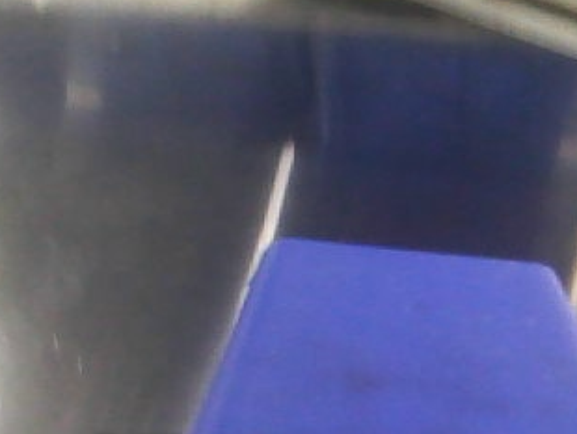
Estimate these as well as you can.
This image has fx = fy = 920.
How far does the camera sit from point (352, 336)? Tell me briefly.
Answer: Roughly 97 millimetres.
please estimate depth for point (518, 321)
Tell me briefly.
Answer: About 101 millimetres from the camera.
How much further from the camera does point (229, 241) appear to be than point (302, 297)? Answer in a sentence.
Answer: My estimate is 329 millimetres.
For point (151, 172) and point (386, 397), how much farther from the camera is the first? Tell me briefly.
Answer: Roughly 386 millimetres farther from the camera.
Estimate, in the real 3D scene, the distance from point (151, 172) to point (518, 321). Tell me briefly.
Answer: ~384 millimetres
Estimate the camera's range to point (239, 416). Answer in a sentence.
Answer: The depth is 83 millimetres.
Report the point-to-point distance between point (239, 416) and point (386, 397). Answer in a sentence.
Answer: That's roughly 14 millimetres.
